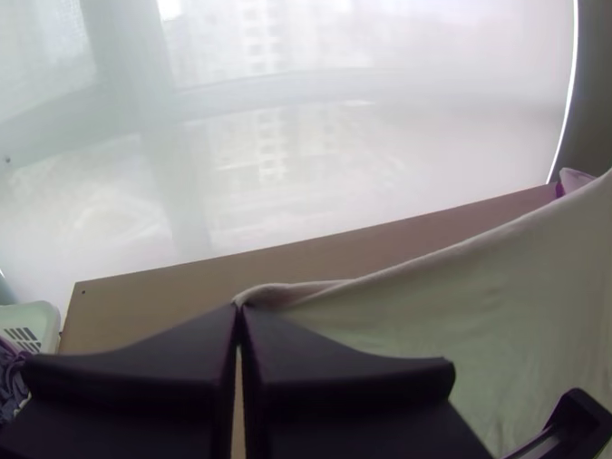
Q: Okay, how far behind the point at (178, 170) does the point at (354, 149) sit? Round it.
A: 0.10 meters.
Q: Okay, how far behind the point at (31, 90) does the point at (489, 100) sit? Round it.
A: 0.33 meters.
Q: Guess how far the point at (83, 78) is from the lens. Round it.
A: 0.40 meters.
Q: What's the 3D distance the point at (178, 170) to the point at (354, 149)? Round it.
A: I'd say 0.39 meters.
